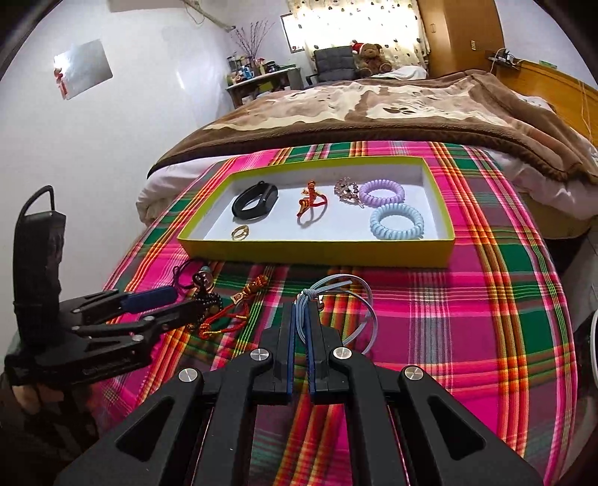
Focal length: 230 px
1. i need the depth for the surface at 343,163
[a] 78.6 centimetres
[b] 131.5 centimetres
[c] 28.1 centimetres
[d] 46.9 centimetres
c
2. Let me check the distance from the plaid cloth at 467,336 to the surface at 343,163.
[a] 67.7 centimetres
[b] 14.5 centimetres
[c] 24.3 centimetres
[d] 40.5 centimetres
c
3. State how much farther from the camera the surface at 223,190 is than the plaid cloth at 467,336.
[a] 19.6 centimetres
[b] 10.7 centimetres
a
